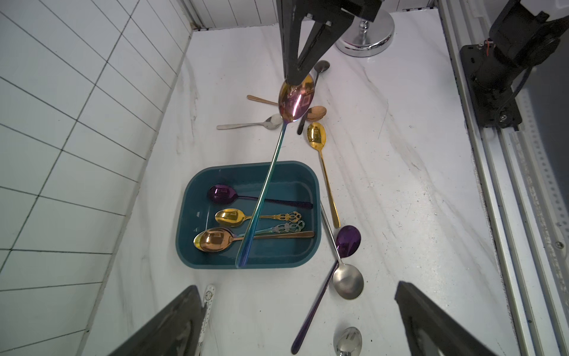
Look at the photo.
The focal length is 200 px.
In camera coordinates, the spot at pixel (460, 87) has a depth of 43 cm.
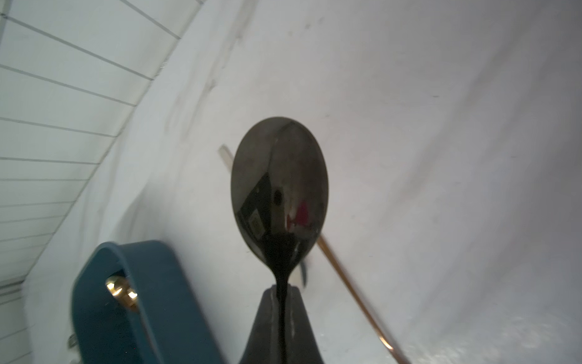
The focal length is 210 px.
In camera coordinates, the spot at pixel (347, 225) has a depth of 19 cm.
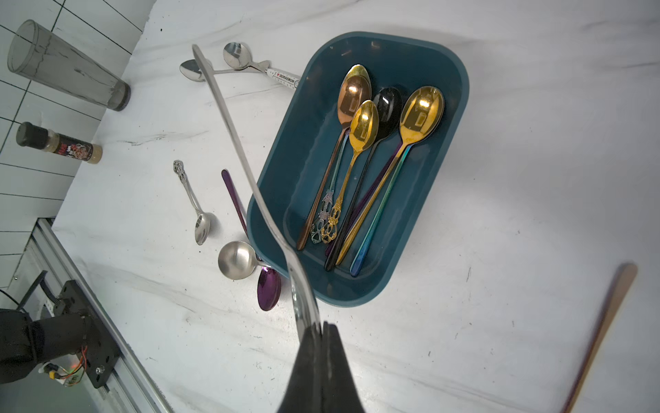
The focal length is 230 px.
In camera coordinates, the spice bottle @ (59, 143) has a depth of 43 cm.
